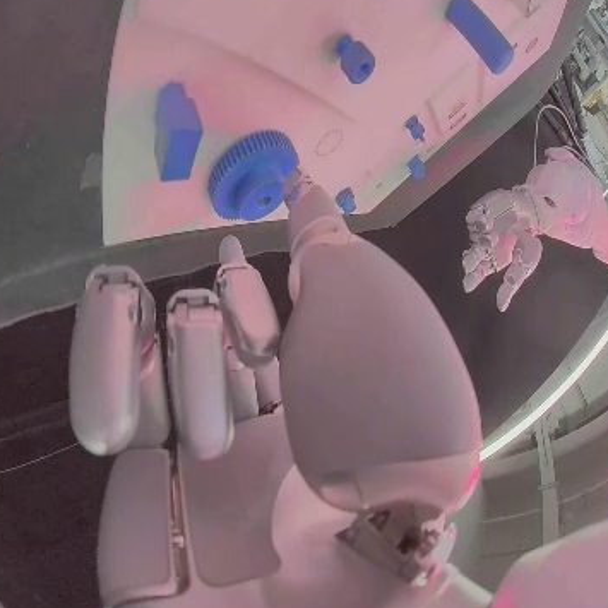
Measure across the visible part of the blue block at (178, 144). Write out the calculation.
Actual span ≈ 3.2 cm
Edge pixels: (178, 83), (178, 180)
Span in pixels = 180 − 83 = 97 px
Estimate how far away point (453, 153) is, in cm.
37.0
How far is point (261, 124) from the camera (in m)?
0.12
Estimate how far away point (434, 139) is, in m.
0.26
